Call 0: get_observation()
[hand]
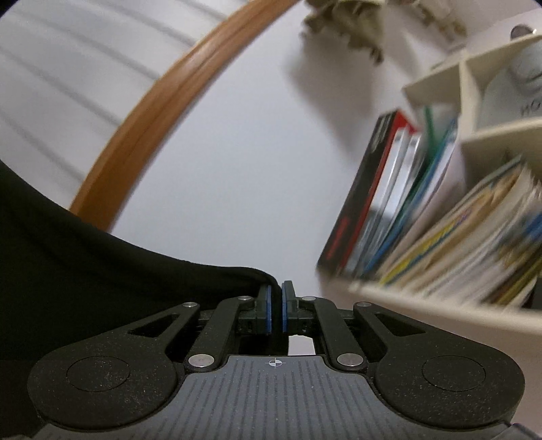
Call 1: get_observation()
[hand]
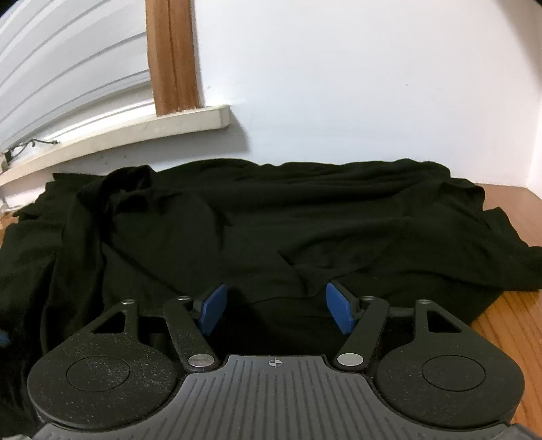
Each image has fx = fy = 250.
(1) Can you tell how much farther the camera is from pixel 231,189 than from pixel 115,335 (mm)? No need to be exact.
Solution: 199
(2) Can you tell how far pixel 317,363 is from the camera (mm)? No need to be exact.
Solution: 58
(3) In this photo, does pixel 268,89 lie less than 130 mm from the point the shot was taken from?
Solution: Nope
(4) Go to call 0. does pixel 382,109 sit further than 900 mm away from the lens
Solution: Nope
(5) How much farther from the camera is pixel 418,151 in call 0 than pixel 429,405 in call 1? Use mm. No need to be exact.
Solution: 358
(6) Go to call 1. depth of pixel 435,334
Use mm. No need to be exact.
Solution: 64
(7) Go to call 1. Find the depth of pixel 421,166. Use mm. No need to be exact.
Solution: 318
